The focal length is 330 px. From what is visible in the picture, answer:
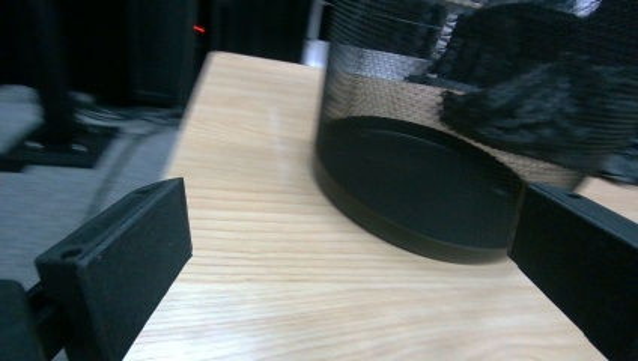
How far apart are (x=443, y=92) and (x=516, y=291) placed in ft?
0.393

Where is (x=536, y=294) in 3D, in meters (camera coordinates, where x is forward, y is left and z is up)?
(0.185, -0.124, -0.065)

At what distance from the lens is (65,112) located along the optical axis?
3.830ft

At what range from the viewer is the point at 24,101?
53.03 inches

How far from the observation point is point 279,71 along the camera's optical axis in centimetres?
41.1

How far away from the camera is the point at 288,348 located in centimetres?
13.8

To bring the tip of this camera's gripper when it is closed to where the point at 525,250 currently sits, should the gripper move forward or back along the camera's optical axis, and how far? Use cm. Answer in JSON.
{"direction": "back", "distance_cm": 2.8}

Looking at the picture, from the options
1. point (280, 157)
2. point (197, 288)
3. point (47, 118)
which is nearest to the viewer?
point (197, 288)

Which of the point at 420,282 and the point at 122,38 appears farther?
the point at 122,38

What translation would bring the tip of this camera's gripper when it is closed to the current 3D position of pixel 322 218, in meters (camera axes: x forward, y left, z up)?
(0.091, 0.007, -0.016)

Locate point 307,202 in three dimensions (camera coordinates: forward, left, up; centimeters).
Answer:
(21.6, 0.8, -1.4)

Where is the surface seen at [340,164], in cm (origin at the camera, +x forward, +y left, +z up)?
(20.8, -1.4, 1.0)

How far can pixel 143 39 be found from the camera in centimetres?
127.4

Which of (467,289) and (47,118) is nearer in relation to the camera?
(467,289)

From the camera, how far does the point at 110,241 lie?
0.190 feet

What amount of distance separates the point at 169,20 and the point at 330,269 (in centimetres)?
140.9

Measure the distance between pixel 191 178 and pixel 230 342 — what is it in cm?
11.6

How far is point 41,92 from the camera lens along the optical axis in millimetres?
1101

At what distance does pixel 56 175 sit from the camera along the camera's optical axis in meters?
1.051

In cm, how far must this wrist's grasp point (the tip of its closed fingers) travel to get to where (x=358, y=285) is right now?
7.3

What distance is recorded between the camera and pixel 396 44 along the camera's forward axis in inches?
6.39

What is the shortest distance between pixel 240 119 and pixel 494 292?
0.762 ft

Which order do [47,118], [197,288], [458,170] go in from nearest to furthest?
1. [197,288]
2. [458,170]
3. [47,118]

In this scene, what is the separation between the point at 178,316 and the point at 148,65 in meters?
1.463

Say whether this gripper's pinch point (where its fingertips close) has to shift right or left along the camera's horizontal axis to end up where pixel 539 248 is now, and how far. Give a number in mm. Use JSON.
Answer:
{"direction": "right", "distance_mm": 46}

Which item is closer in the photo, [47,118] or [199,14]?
[47,118]

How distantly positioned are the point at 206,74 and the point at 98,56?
1.185 metres
